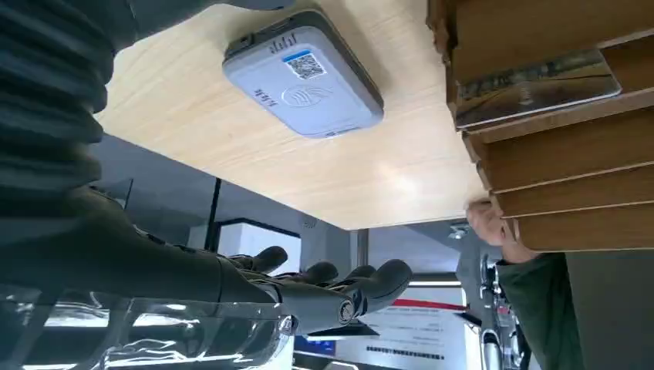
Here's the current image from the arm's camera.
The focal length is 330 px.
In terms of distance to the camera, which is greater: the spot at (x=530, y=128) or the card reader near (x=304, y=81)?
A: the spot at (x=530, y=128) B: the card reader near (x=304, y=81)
B
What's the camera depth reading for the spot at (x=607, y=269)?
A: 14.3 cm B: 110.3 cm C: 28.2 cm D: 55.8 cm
C
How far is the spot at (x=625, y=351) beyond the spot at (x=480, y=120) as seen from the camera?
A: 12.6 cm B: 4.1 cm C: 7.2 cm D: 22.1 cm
A
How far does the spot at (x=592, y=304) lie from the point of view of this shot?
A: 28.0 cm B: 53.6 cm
A
